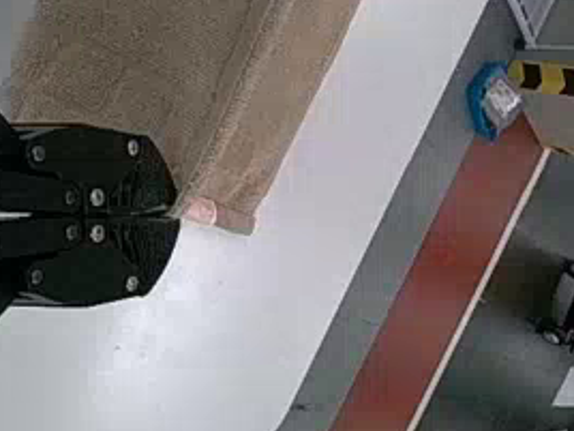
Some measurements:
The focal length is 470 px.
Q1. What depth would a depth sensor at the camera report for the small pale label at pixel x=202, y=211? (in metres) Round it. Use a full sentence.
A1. The estimated depth of the small pale label at pixel x=202, y=211 from the camera is 0.3 m.

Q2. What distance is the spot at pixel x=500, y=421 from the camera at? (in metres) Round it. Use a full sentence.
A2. The spot at pixel x=500, y=421 lies at roughly 4.1 m from the camera.

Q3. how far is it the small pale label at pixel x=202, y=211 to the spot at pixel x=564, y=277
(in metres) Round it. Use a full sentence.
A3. The vector from the small pale label at pixel x=202, y=211 to the spot at pixel x=564, y=277 has a length of 4.5 m.

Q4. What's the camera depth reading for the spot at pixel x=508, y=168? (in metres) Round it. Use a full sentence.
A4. From where the picture was taken, the spot at pixel x=508, y=168 is about 2.5 m away.

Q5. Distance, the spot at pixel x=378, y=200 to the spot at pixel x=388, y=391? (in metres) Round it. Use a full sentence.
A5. Between the spot at pixel x=378, y=200 and the spot at pixel x=388, y=391, the distance is 2.2 m.

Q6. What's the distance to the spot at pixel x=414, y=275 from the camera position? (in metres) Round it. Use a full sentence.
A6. From the lens, the spot at pixel x=414, y=275 is about 2.2 m away.

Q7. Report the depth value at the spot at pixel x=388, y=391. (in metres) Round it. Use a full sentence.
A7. The spot at pixel x=388, y=391 appears at a camera distance of 2.4 m.

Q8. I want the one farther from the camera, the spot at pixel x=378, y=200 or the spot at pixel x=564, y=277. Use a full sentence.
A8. Between the spot at pixel x=378, y=200 and the spot at pixel x=564, y=277, the more distant from the lens is the spot at pixel x=564, y=277.

